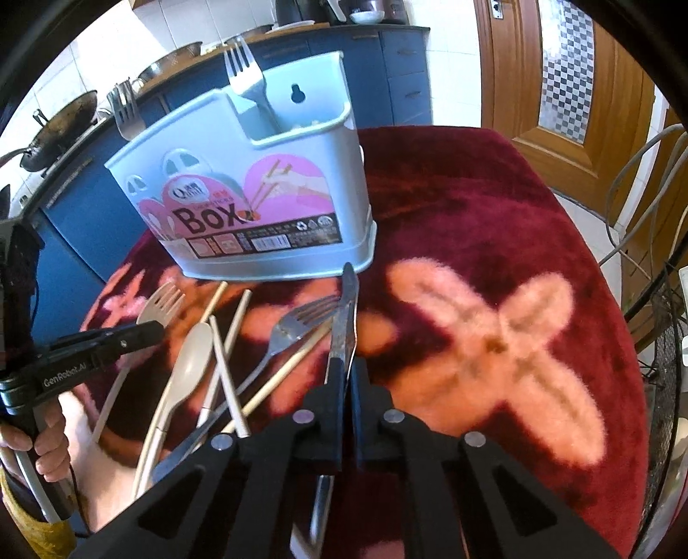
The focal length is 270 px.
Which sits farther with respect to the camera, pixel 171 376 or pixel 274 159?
pixel 171 376

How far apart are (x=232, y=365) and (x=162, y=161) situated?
0.458 ft

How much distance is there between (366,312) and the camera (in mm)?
163

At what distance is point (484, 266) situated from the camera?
0.17 meters

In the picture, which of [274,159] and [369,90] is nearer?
[274,159]

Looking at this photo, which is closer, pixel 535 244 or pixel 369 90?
pixel 535 244

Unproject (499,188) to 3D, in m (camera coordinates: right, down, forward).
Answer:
(0.157, -0.112, 0.217)

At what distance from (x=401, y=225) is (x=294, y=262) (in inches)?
3.65

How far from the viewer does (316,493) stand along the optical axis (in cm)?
10.0

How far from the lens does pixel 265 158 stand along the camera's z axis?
12.0 cm

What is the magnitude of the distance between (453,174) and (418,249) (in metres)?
0.12

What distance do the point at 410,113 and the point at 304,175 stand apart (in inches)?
51.25

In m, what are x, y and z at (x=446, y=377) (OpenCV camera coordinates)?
(0.053, 0.041, 0.127)

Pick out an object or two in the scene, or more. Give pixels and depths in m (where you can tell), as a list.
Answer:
- metal table knife (346,313): 0.146 m
- wire rack (658,301)

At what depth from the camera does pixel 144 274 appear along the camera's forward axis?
25.2cm

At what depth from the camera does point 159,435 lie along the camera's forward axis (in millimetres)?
123

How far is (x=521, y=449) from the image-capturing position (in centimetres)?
9.1

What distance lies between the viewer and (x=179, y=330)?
0.607ft
